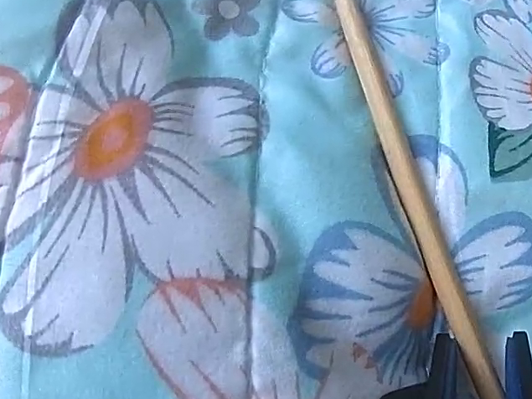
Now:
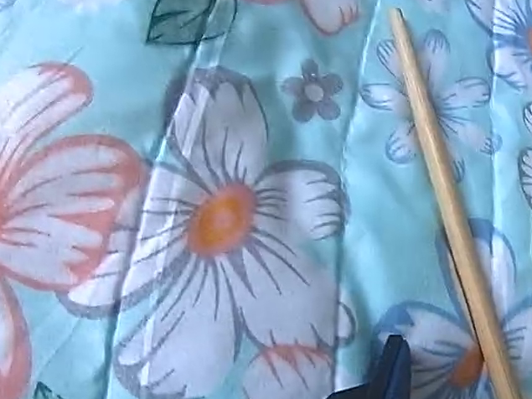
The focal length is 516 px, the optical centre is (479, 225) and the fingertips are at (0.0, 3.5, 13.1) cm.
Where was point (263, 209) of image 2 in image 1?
[161, 124]
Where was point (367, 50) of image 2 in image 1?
out of view
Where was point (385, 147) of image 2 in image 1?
[311, 61]
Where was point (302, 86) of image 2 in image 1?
[215, 3]
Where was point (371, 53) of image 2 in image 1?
out of view
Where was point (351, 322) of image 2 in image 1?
[270, 249]
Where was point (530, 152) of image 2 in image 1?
[484, 61]
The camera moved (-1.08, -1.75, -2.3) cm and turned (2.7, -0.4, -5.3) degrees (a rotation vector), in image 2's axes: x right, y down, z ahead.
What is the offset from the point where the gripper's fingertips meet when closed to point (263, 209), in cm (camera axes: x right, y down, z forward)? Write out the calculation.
Match in image 1: (161, 124)
Lens distortion: too large to triangulate
Estimated depth ≈ 11.1 cm
Right of the camera ≈ -4.9 cm
Down from the camera ≈ -0.4 cm
Offset = (right, down, depth) - fingertips = (-4.9, -0.4, 11.1) - (0.0, 3.5, 13.1) = (-4.9, -3.9, -2.0) cm
If I closed now, would that point be between the fingertips? no
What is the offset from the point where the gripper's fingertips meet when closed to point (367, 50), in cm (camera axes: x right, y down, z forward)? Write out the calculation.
Match in image 1: out of view, so can't triangulate
Estimated depth ≈ 14.9 cm
Right of the camera ≈ -3.4 cm
Down from the camera ≈ -5.3 cm
Offset = (right, down, depth) - fingertips = (-3.4, -5.3, 14.9) - (0.0, 3.5, 13.1) = (-3.4, -8.8, 1.8) cm
If I closed now, would that point be between the fingertips? no
